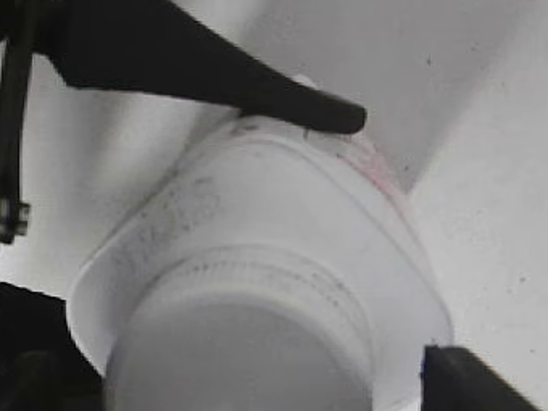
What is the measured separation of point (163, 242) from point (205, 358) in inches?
1.18

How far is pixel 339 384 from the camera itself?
0.11m

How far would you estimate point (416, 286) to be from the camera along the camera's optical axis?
14.1 cm

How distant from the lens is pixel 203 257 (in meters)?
0.13

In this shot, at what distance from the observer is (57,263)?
0.830 feet

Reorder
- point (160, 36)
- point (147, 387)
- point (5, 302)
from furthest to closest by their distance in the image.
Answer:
point (5, 302)
point (160, 36)
point (147, 387)

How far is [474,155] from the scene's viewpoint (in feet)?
0.78

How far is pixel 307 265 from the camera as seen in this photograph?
0.413ft

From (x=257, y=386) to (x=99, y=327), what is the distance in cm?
4.3

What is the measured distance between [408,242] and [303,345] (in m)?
0.04

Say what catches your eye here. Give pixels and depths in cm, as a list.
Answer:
- cap [239, 402]: 11.5 cm
- bottle [265, 210]: 13.5 cm

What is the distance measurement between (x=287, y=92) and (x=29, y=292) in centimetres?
8.6

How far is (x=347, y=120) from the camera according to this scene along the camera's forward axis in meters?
0.18

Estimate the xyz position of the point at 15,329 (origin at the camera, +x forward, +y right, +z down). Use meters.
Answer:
(0.184, -0.061, 0.029)

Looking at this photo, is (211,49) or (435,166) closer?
(211,49)

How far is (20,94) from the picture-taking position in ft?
0.48

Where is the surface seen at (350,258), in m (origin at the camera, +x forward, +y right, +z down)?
(0.135, 0.013, 0.009)

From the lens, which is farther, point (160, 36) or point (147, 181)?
point (147, 181)
